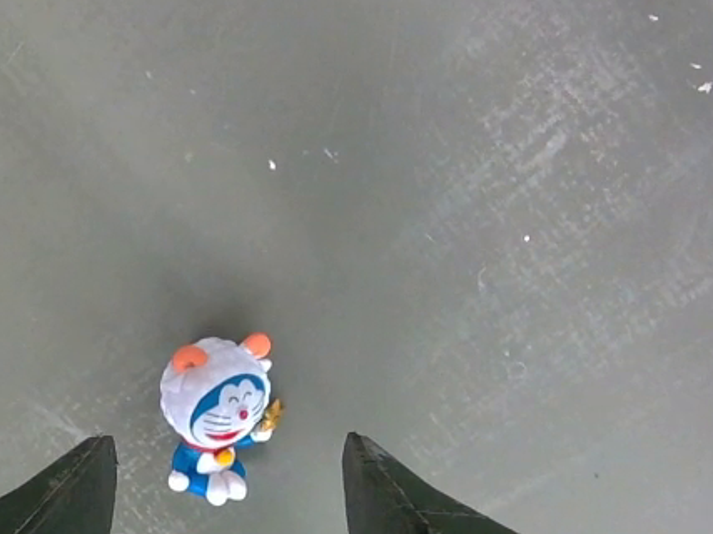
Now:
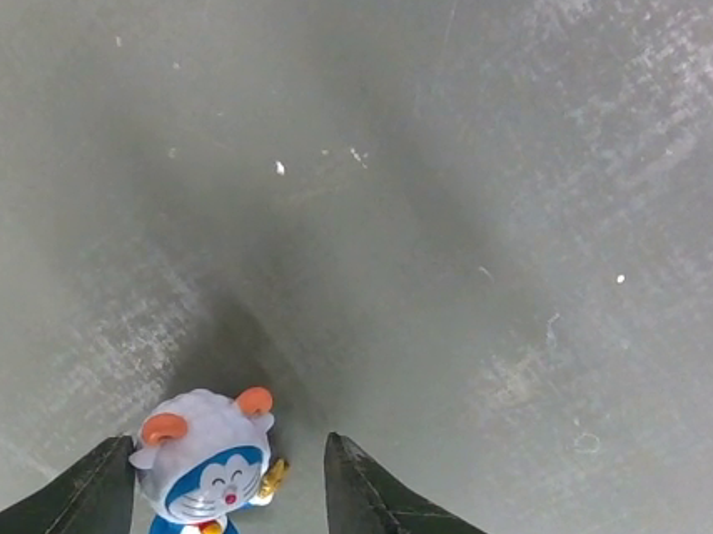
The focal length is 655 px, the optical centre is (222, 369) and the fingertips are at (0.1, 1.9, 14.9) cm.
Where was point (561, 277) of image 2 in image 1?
[485, 239]
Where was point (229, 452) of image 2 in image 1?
[241, 376]
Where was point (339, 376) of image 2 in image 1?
[323, 326]
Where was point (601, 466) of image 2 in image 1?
[529, 388]
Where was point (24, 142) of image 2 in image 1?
[69, 152]
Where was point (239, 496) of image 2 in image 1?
[250, 414]
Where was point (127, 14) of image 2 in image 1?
[155, 55]
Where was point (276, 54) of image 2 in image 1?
[268, 82]
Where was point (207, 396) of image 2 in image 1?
[219, 340]
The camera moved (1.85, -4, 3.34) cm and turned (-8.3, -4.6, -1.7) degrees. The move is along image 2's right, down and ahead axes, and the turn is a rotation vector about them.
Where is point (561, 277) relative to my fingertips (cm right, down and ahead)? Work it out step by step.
Match in image 1: (485, 239)
Lens distortion: small
Without the rotation = (485, 239) rotated by (8.3, 4.6, 1.7) degrees = (566, 139)
Shift in y = 139 - 277 = -138 px
Pixels from centre = 139 - 369 = -230 px
Depth = (focal length * move down - pixels from centre * move ahead) / shift = (655 * (-4) - (-230) * 3.34) / (-138) = (-2620 - (-768.2)) / (-138) = -1851.8 / (-138) = 13.4 cm
Right of the camera = (x - centre x) * depth / focal length = (561 - 222) * 13.4 / 655 = 6.9 cm
Down from the camera = (y - centre y) * depth / focal length = (277 - 369) * 13.4 / 655 = -1.9 cm
From the fingertips = (right, down, depth) - fingertips = (6.9, -1.9, 13.4) - (0.1, 1.9, 14.9) = (6.8, -3.8, -1.5) cm
Would closing now pinch that exact spot? no
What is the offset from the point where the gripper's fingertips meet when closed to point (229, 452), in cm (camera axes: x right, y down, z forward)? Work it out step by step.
Match in image 1: (241, 376)
Lens distortion: small
Without the rotation = (241, 376) rotated by (8.3, 4.6, 1.7) degrees = (296, 282)
Shift in y = 282 - 452 = -170 px
Pixels from centre = 282 - 369 = -87 px
Depth = (focal length * move down - pixels from centre * move ahead) / shift = (655 * (-4) - (-87) * 3.34) / (-170) = (-2620 - (-290.58)) / (-170) = -2329.42 / (-170) = 13.7 cm
Right of the camera = (x - centre x) * depth / focal length = (229 - 222) * 13.7 / 655 = 0.1 cm
Down from the camera = (y - centre y) * depth / focal length = (452 - 369) * 13.7 / 655 = 1.7 cm
From the fingertips = (right, down, depth) - fingertips = (0.1, 1.7, 13.7) - (0.1, 1.9, 14.9) = (0.0, -0.2, -1.2) cm
Would closing now pinch that exact spot? maybe
